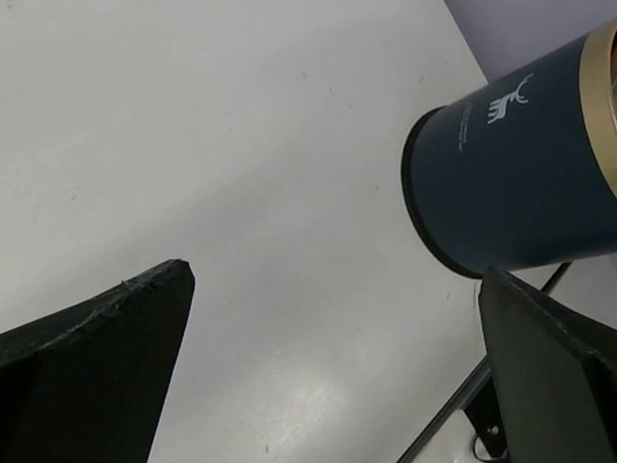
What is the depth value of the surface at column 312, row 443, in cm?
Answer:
51.2
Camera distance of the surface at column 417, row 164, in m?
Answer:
0.612
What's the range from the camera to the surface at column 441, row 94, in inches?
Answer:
27.1
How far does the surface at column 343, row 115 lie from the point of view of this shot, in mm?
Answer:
602
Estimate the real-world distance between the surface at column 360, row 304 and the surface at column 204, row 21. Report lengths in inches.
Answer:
13.0
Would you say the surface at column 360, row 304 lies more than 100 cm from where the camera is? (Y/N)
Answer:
N
